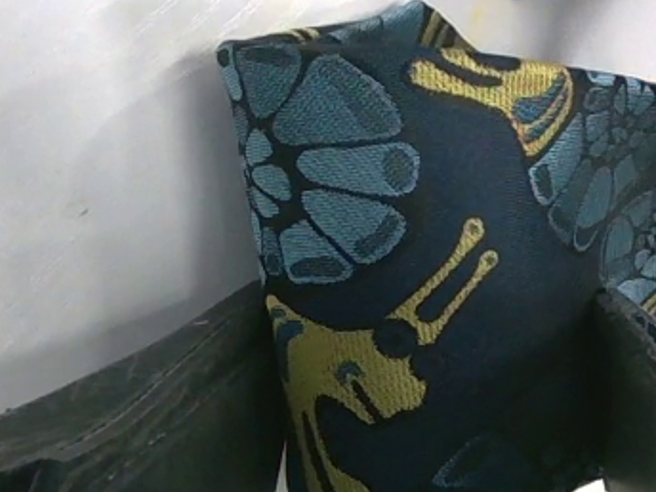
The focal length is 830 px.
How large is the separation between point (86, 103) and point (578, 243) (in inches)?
3.08

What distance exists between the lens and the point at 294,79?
11.2cm

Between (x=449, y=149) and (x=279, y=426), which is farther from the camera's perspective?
(x=279, y=426)

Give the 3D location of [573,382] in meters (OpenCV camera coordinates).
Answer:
(0.037, 0.021, 0.122)

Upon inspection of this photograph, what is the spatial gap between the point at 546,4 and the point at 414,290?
11.7 cm

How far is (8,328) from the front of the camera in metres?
0.130

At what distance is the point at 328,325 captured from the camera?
11.6 cm

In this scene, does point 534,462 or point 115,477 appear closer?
point 115,477

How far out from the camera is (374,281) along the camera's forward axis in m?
0.112

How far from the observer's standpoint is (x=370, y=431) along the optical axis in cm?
11.7

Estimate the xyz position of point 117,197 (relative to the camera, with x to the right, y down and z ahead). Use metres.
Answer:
(-0.033, -0.008, 0.138)

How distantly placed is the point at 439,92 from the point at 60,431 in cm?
6.0

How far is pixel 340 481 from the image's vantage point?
121 mm

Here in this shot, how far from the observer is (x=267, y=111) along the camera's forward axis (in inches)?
4.52

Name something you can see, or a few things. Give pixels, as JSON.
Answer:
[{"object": "tie", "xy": [431, 285]}]

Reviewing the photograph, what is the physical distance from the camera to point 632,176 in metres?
0.124

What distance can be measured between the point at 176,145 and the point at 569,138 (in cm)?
6.6

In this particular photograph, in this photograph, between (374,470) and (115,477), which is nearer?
(115,477)
